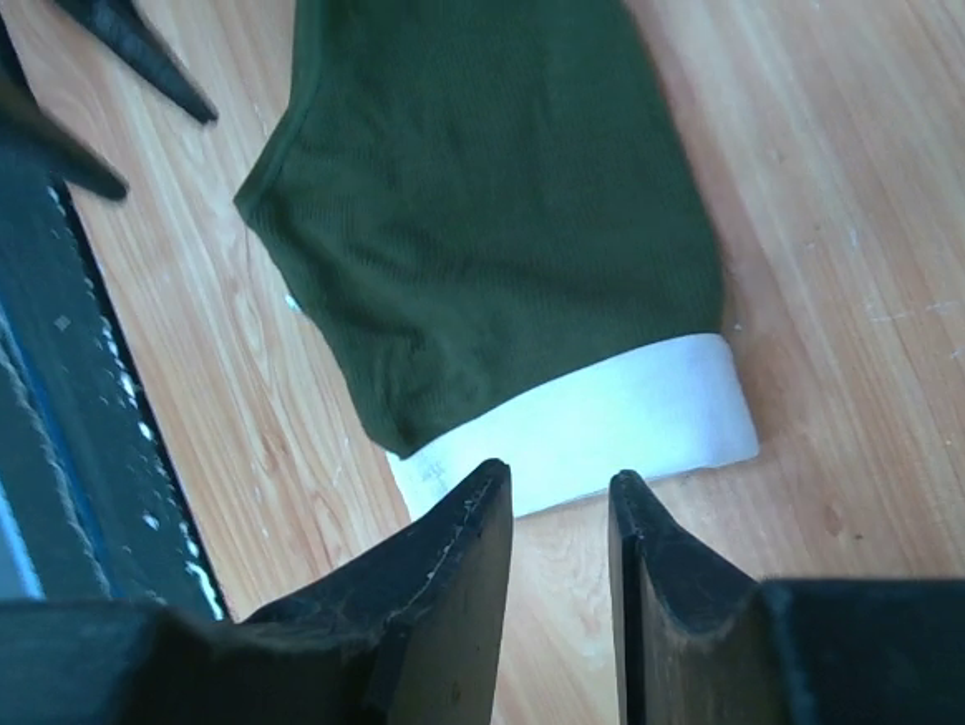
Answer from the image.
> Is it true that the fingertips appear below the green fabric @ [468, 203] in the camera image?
Yes.
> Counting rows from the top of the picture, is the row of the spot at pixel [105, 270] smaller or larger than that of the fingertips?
The row number is smaller for the spot at pixel [105, 270].
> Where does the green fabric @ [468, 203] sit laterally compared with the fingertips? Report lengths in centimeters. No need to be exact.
About 3 cm left.
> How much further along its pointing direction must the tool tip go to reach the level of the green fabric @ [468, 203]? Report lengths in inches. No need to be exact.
5 in.
